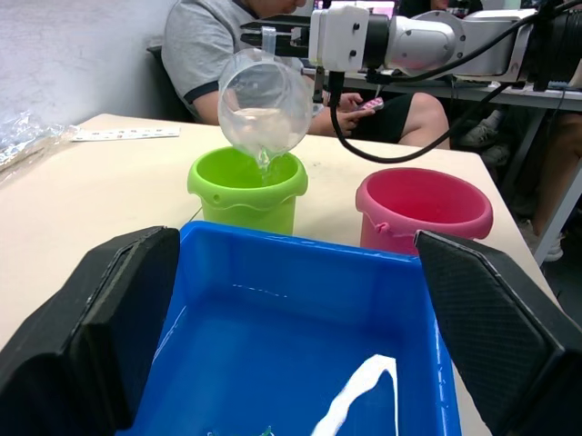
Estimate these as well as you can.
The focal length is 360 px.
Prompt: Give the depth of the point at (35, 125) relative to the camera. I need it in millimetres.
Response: 655mm

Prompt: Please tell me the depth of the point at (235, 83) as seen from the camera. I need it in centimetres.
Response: 33.5cm

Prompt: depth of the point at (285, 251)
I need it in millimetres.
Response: 287mm

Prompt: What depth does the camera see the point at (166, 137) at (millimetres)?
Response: 750mm

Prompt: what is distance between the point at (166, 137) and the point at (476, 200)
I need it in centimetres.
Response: 62.2cm

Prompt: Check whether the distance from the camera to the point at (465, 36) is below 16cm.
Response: no

